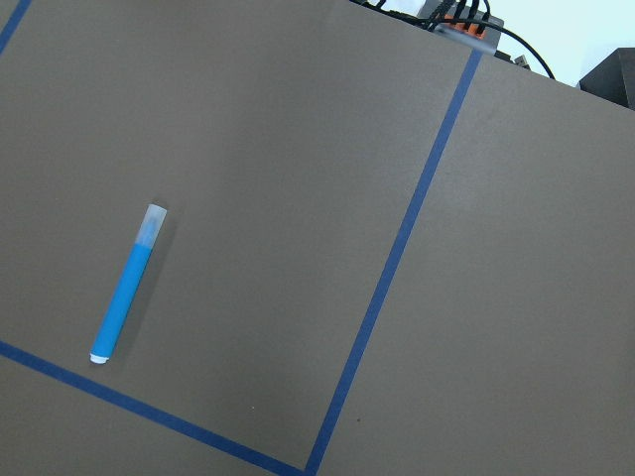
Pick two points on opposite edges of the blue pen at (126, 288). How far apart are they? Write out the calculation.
Actual span ≈ 13.4 cm
Endpoints: (97, 363), (159, 207)
Span in the image = sqrt((159 - 97)^2 + (363 - 207)^2) = 168 px
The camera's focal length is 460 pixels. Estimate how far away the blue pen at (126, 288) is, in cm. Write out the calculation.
Depth = focal length * actual span / span in the image = 460 * 13.4 / 168 = 36.7 cm
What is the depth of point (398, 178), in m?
0.403
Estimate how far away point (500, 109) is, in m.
0.417
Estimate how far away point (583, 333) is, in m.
0.387
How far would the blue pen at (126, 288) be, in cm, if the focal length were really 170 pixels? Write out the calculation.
Depth = focal length * actual span / span in the image = 170 * 13.4 / 168 = 13.6 cm
